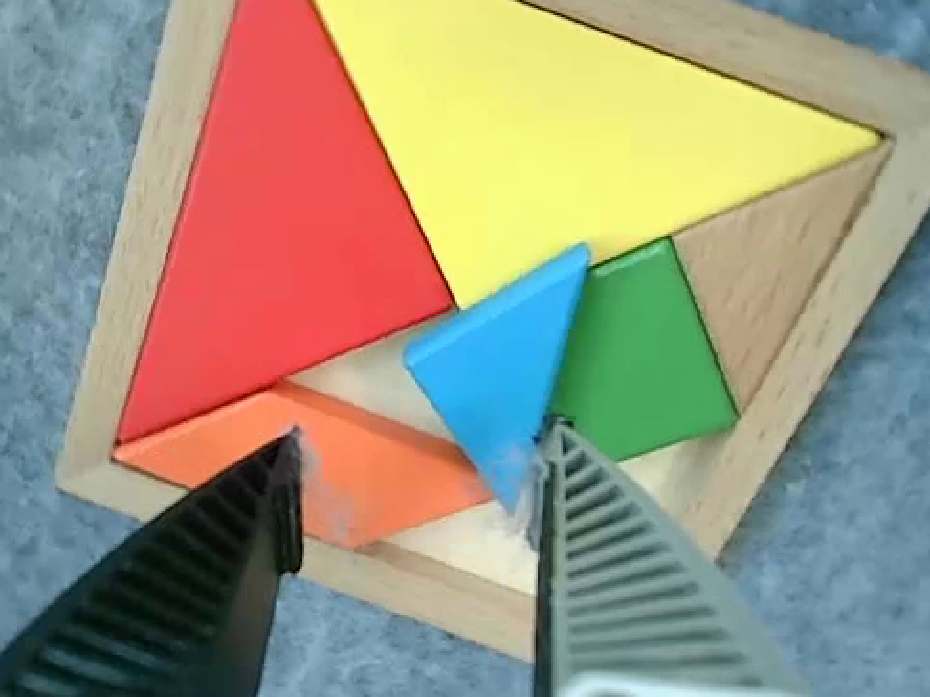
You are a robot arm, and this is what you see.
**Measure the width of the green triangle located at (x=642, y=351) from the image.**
Approximately 2.4cm.

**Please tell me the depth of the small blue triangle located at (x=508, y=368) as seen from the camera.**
That's 13.6cm.

